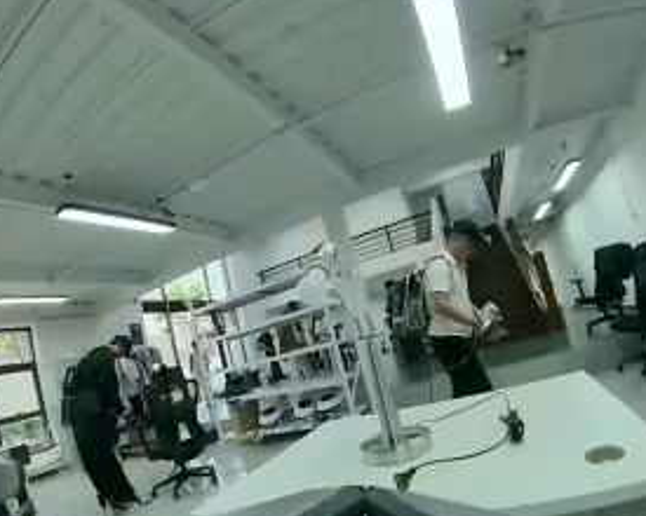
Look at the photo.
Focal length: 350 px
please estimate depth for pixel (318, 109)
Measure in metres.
roughly 2.912 m

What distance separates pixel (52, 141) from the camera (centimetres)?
roughly 232.4 cm

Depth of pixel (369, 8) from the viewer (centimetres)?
roughly 199.3 cm

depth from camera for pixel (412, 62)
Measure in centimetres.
roughly 252.5 cm

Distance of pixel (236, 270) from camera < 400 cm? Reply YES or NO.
NO

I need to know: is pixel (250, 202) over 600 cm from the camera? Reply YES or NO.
NO

